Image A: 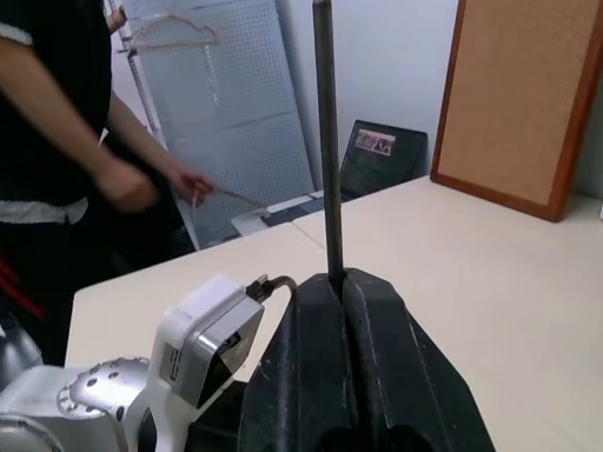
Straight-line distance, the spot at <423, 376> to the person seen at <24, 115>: 88.2 cm.
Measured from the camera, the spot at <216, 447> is 19.6 cm away.
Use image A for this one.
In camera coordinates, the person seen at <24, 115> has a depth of 77.1 cm.
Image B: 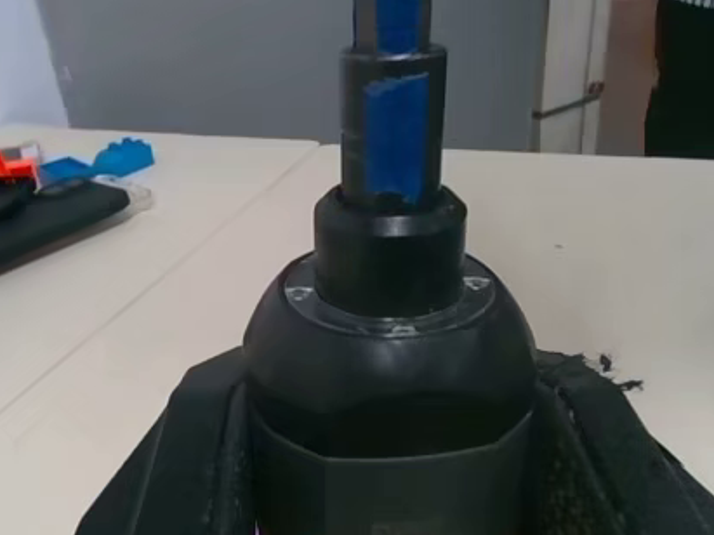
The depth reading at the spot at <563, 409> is 7.5 cm.
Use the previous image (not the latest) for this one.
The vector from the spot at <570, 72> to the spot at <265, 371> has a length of 66.9 cm.
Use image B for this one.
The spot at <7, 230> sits 47.0 cm from the camera.
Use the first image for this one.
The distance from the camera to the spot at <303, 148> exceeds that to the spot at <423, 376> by 139.0 cm.
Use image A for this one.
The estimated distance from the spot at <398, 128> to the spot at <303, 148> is 49.5 cm.
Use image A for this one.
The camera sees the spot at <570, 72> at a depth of 59.9 cm.
